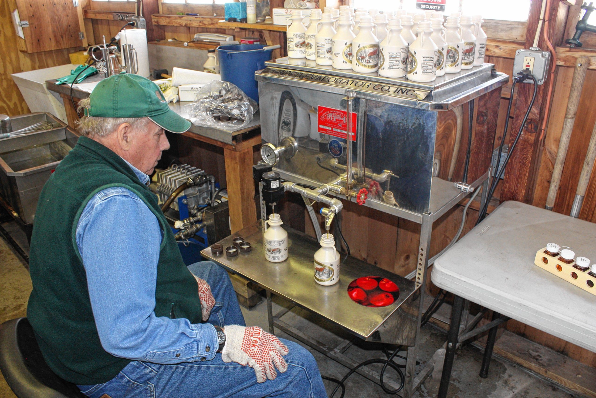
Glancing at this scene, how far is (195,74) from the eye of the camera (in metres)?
2.43

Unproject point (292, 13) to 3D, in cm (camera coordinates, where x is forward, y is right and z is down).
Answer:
(197, -2, -80)

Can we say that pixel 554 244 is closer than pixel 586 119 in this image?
Yes

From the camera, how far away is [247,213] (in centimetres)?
211

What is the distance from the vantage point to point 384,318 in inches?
53.2

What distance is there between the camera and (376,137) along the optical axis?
4.48 feet

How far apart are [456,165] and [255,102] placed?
104 cm

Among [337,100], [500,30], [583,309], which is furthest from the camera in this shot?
[500,30]

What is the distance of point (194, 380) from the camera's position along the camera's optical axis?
1.21 meters

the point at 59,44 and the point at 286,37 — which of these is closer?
the point at 286,37

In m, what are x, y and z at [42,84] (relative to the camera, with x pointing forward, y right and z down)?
(3.04, -1.71, -0.76)

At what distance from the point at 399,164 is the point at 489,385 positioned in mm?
1084

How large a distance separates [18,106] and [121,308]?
147 inches

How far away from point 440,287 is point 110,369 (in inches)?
35.4

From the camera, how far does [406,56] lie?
132 cm

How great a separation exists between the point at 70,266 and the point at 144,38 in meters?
2.08

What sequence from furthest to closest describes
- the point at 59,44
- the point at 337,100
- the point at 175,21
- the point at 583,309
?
the point at 59,44
the point at 175,21
the point at 337,100
the point at 583,309

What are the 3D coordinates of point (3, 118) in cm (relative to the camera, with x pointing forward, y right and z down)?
(277, -180, -49)

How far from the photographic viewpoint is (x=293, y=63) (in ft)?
5.19

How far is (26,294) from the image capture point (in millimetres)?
2488

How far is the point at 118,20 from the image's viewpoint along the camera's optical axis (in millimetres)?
3402

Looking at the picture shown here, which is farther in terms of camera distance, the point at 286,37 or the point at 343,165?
the point at 286,37

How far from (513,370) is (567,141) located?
96cm
